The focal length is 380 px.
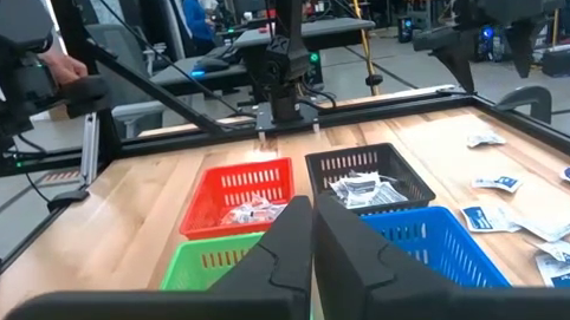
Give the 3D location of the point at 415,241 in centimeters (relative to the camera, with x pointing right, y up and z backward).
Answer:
(11.4, -7.1, -33.9)

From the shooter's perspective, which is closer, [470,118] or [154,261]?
[154,261]

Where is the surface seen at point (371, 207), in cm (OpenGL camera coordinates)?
(8.1, -4.4, -36.1)

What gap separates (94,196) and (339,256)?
0.62 m

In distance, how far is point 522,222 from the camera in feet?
1.27

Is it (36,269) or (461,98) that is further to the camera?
(461,98)

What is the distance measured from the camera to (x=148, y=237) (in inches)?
18.62

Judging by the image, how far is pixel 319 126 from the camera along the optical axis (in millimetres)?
763

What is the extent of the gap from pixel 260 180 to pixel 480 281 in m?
0.28

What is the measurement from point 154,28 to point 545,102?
4563mm

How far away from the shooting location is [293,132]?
2.477 feet

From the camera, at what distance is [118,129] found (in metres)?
0.80

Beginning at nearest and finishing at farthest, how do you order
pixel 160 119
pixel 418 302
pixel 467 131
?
pixel 418 302 → pixel 467 131 → pixel 160 119

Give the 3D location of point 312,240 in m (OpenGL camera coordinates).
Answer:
(0.006, -0.016, -0.079)

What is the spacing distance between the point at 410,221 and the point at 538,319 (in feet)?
1.03

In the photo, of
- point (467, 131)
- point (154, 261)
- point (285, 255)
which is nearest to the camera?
point (285, 255)

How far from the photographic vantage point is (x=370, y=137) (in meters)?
0.68

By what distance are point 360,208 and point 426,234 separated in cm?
6.2

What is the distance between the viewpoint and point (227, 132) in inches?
29.99

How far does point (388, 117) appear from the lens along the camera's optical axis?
2.493ft

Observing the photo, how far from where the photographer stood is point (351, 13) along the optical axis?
1.45 meters

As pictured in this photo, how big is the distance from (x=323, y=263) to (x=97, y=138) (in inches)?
27.76
